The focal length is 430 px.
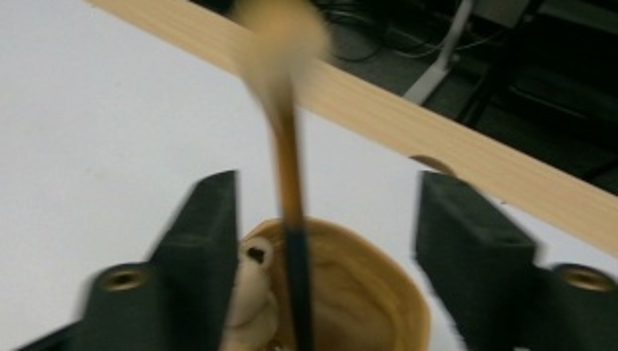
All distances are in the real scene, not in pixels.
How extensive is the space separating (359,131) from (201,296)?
30.8cm

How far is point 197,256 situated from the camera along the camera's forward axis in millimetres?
68

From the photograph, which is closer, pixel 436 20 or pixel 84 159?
pixel 84 159

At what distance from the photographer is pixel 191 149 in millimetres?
294

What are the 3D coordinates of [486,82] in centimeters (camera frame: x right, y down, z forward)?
(39.4, -20.7, 97.5)

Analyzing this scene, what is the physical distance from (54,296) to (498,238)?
217mm

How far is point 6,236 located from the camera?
0.23 meters

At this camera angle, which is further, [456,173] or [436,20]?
[436,20]

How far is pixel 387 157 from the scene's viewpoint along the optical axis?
318mm

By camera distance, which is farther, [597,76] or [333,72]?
[597,76]

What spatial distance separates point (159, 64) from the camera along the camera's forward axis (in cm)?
35.5

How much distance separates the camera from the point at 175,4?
0.47 meters

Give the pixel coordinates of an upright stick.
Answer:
(290,189)

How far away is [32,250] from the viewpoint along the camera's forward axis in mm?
225

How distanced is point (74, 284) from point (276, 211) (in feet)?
0.39

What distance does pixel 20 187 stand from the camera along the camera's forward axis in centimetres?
25.1

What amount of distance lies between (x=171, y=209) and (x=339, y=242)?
12.8 centimetres

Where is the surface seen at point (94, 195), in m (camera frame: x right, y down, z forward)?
(-0.130, 0.012, 0.256)
